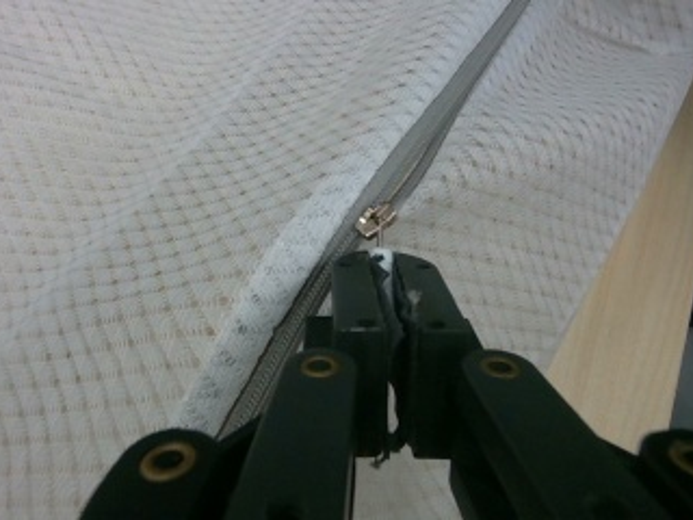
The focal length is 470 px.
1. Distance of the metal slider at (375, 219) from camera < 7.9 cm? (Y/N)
N
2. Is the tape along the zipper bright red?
No, it's grey
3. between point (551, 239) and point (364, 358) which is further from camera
point (551, 239)
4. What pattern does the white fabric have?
A mesh-like grid of small holes
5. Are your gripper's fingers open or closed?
Closed
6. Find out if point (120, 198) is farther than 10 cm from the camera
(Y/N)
Y
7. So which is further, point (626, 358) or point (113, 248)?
point (626, 358)
